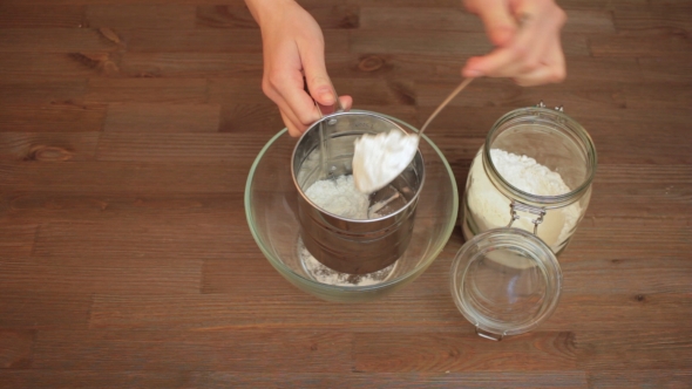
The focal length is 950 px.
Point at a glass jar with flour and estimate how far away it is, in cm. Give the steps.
Pixel: (521, 218)
Endpoints: (488, 338), (549, 110)
Span in pixels = sqrt((549 - 488)^2 + (338 - 110)^2) = 236 px
Physical span ≈ 21.8 cm
Distance from the camera = focal length * physical span / span in pixels = 950 * 21.8 / 236 = 87.8 cm
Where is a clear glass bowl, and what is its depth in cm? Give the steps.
Pixel: (285, 223)
Endpoints: (245, 213), (452, 230)
Span in pixels = sqrt((452 - 245)^2 + (230 - 213)^2) = 208 px
Physical span ≈ 19.5 cm
Distance from the camera = focal length * physical span / span in pixels = 950 * 19.5 / 208 = 89.1 cm
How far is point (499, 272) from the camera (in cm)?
88.9
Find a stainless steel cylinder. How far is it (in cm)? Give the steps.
Pixel: (345, 231)
Endpoints: (331, 115), (372, 271)
Span in pixels = sqrt((372 - 331)^2 + (271 - 115)^2) = 161 px
Physical span ≈ 14.4 cm
Distance from the camera = focal length * physical span / span in pixels = 950 * 14.4 / 161 = 85.0 cm
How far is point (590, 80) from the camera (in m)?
1.046
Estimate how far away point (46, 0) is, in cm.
111.4
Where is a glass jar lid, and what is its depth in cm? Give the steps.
Pixel: (506, 281)
Endpoints: (452, 291), (561, 273)
Span in pixels = sqrt((561 - 452)^2 + (291 - 273)^2) = 110 px
Physical span ≈ 10.2 cm
Distance from the camera = focal length * physical span / span in pixels = 950 * 10.2 / 110 = 88.1 cm
